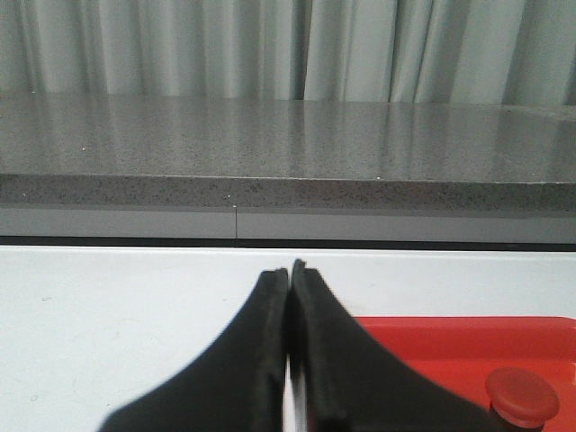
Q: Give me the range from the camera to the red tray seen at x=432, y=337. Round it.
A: It's roughly 38 cm from the lens.
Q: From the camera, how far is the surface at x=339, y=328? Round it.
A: It's about 9 cm away.
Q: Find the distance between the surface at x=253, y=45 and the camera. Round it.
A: Depth: 111 cm.
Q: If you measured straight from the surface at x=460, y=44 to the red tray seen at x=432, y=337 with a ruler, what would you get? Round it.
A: Approximately 97 cm.
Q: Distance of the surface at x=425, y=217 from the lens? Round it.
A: The depth is 57 cm.
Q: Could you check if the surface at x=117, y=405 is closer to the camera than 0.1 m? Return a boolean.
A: False
